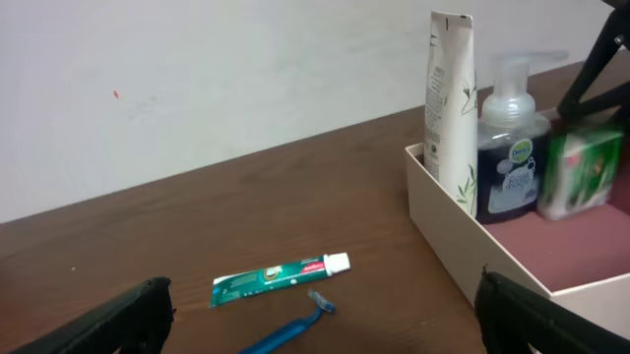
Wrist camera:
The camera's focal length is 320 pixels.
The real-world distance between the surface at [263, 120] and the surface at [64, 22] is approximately 13 in.
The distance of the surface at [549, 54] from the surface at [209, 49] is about 26 in.
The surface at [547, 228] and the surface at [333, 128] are 16 in apart.
